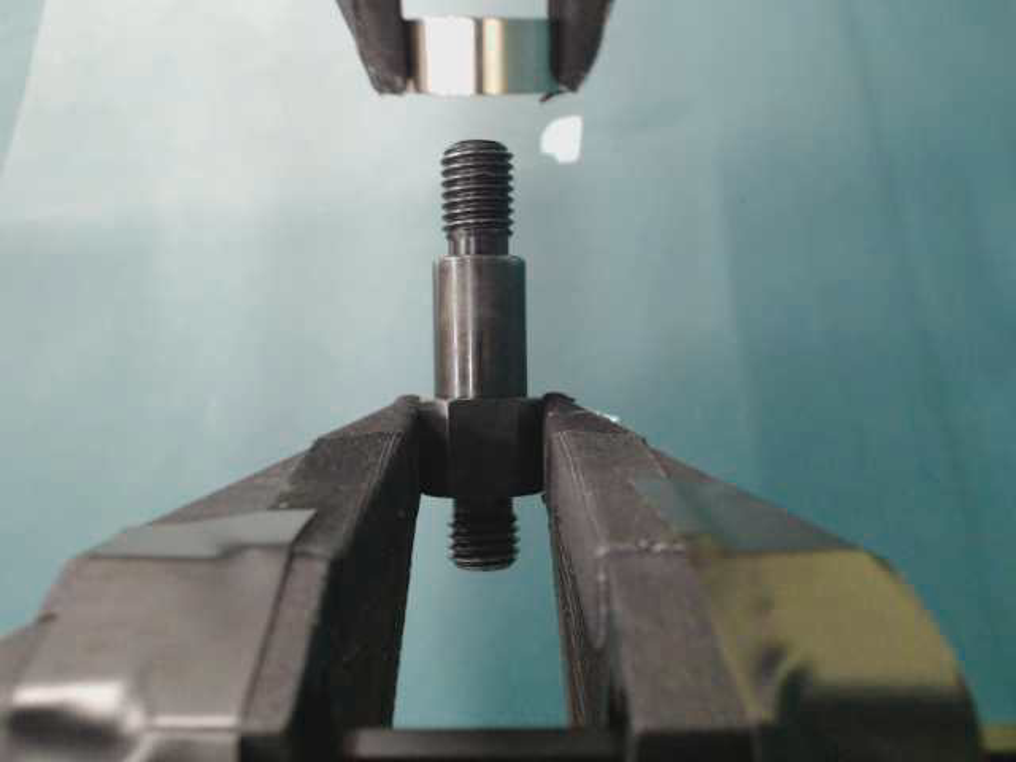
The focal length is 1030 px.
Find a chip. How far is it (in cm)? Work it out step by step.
Pixel: (559, 142)
Endpoints: (540, 138), (581, 138)
Size in pixels = 581 - 540 = 41 px
True size ≈ 1.2 cm
Distance from the camera = focal length * true size / size in pixels = 1030 * 1.2 / 41 = 30.1 cm
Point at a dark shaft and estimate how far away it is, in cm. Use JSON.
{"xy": [480, 326], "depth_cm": 15.7}
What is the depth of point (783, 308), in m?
0.269
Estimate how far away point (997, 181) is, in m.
0.276
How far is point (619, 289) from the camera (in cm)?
27.5
